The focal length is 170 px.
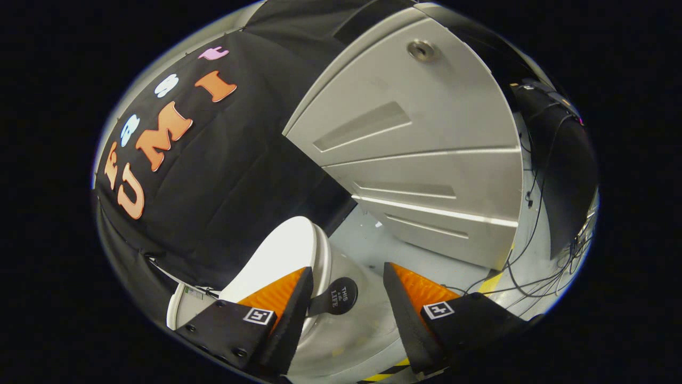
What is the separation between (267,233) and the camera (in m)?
1.061

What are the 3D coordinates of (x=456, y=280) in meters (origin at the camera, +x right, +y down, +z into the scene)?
(0.336, 0.285, 0.402)

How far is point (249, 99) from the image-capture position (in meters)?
0.735

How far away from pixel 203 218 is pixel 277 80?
1.075 meters

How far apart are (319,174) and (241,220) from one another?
608mm

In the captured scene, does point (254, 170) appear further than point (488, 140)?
Yes

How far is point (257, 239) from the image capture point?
1036mm

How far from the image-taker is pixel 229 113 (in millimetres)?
710

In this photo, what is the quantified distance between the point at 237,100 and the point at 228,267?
1.283 meters

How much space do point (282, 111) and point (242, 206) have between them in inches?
27.28

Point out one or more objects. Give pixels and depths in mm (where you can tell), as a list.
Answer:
- black cloth wall (229, 175): 827 mm
- white toilet lid (285, 251)
- white tank (178, 307)
- grey panelled metal wall (421, 154)

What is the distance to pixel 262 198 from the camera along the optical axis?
38.42 inches

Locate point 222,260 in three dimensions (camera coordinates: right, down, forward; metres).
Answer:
(-0.879, 0.500, 0.941)

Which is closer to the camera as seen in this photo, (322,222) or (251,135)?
(251,135)

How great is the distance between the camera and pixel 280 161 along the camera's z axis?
0.962 meters

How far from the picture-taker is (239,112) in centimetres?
73.7

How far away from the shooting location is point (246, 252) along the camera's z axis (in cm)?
101.9

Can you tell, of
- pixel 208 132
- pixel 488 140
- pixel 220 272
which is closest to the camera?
pixel 488 140
